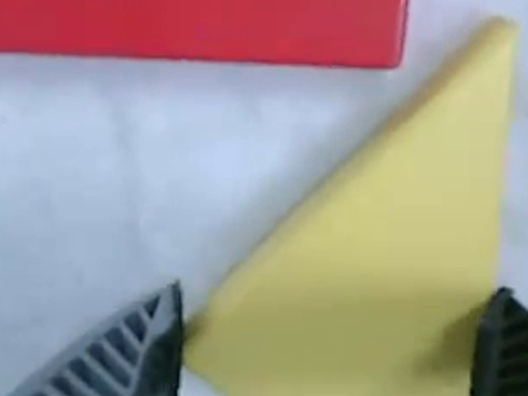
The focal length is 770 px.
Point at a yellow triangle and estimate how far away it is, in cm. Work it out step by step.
Pixel: (339, 336)
Edge pixels: (241, 265), (491, 292)
Apparent size = √((491 - 241)² + (292 - 265)²) = 251 px
Real size ≈ 3.9 cm
Distance from the camera = focal length · real size / apparent size = 770 · 3.9 / 251 = 12.0 cm
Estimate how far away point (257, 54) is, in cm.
10.9
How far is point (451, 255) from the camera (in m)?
0.116
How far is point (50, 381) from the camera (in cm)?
9.8
